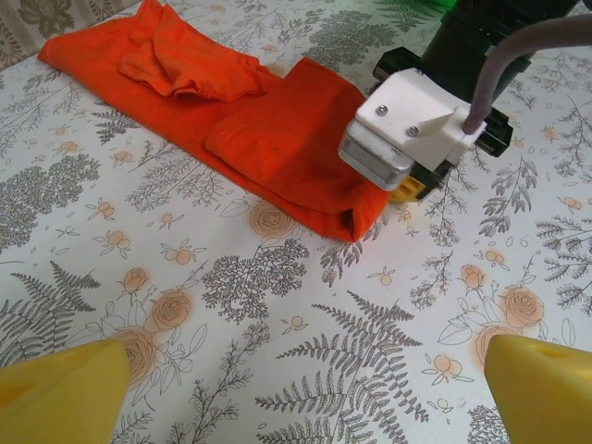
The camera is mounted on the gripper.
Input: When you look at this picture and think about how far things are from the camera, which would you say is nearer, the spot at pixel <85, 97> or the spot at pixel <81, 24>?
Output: the spot at pixel <85, 97>
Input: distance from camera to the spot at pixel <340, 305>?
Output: 25.8cm
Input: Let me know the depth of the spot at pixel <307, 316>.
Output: 25.3cm
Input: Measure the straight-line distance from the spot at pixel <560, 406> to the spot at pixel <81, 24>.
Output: 64.6cm
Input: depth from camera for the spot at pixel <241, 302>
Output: 26.0cm
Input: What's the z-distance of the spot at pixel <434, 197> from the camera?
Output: 31.3cm
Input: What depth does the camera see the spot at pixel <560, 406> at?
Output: 6.9cm
